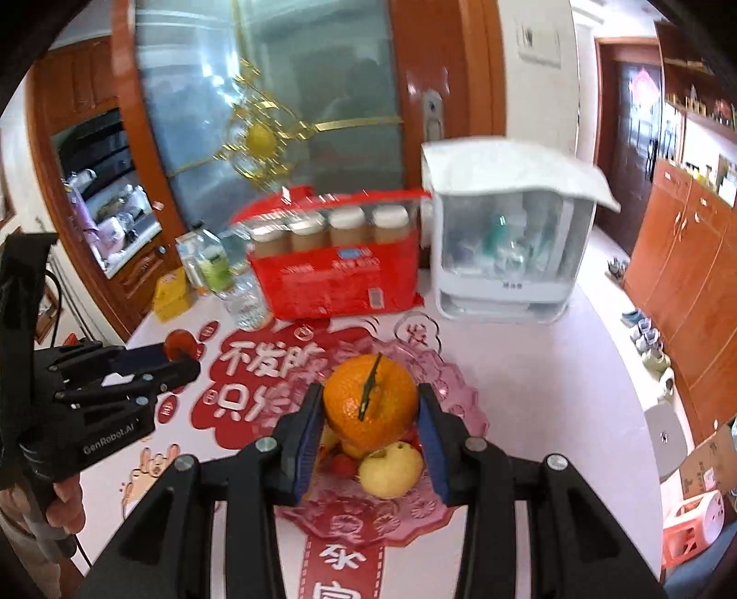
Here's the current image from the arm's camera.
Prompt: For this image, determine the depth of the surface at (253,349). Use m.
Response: The depth of the surface at (253,349) is 0.503 m.

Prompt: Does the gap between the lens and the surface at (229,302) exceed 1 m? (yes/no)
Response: no

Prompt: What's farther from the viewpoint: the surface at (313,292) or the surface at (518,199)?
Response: Between the surface at (313,292) and the surface at (518,199), the greater distance from the camera belongs to the surface at (313,292).

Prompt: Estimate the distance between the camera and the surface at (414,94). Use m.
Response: The surface at (414,94) sits 0.383 m from the camera.

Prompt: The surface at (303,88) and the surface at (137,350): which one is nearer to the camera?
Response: Comparing the surface at (303,88) with the surface at (137,350), the nearer to the camera is the surface at (137,350).

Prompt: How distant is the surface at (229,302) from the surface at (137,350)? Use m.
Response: The estimated distance from the surface at (229,302) to the surface at (137,350) is 0.406 m.

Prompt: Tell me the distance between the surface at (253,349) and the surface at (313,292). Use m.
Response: The vector from the surface at (253,349) to the surface at (313,292) has a length of 0.161 m.

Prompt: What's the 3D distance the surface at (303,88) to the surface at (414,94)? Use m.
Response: The real-world distance between the surface at (303,88) and the surface at (414,94) is approximately 0.214 m.

